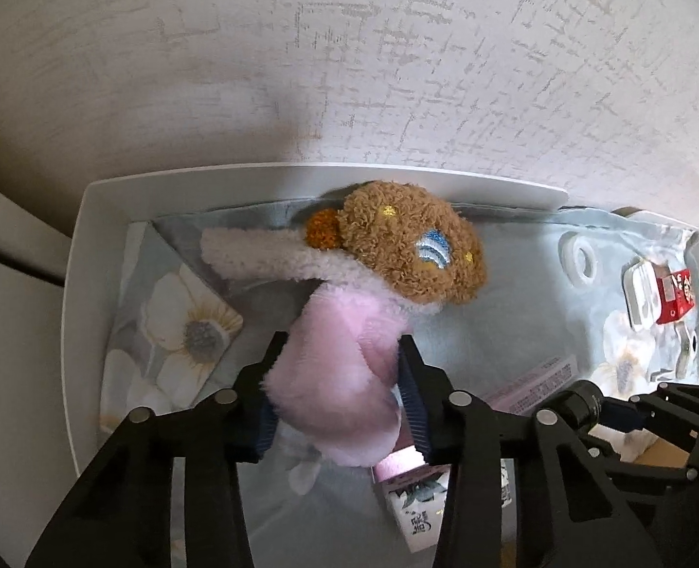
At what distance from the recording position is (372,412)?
0.09 metres

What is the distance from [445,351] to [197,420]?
0.12m

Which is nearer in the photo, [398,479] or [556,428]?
[556,428]

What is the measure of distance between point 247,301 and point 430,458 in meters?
0.12

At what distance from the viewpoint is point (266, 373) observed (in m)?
0.09

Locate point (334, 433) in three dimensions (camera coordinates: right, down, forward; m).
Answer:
(-0.005, 0.048, 0.087)

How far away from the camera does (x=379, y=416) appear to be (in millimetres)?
93

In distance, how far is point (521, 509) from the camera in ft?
0.17

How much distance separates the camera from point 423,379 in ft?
0.30

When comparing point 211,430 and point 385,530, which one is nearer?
point 211,430

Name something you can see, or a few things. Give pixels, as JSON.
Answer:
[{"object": "white tray", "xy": [81, 260]}, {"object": "plush toy", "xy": [344, 348]}]

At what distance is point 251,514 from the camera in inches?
4.35

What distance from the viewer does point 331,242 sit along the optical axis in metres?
0.15

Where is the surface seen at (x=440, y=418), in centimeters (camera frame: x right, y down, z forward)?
(2.6, 3.8, 7.6)

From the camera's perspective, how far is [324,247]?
0.484 feet

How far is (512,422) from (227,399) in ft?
0.28

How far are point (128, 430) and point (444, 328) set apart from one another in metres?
0.15

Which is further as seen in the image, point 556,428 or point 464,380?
point 464,380
